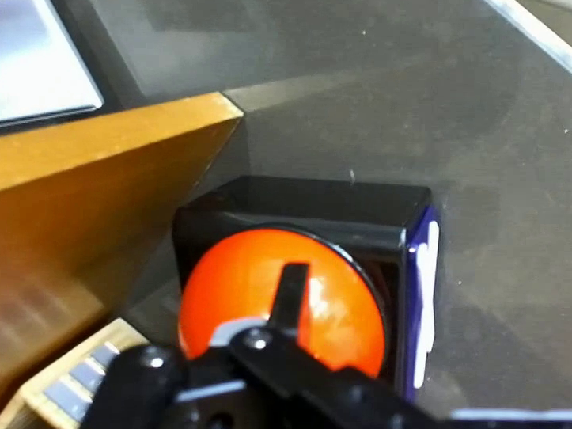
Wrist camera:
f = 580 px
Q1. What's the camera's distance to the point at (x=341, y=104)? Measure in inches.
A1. 11.8

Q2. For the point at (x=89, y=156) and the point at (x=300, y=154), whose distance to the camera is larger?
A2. point at (x=300, y=154)

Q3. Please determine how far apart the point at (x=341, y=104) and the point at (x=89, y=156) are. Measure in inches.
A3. 5.3

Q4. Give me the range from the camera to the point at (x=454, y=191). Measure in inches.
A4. 11.4

